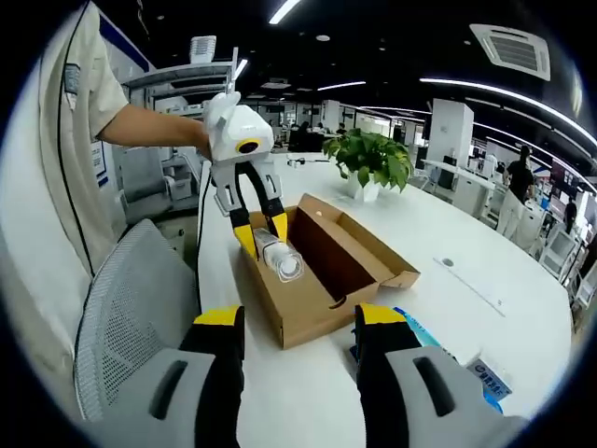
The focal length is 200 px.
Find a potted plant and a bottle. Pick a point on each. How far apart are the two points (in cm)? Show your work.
Potted plant: pixel (376, 161), depth ≈ 66.9 cm
Bottle: pixel (281, 257), depth ≈ 18.9 cm
Difference across the image ≈ 39.7 cm
Depth difference = 66.9 - 18.9 = 48.0 cm
Total distance = √(difference across the image² + depth difference²) = √(39.7² + 48.0²) = 62.3 cm
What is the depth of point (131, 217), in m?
1.26
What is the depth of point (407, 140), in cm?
533.2
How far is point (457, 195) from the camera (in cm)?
230.8
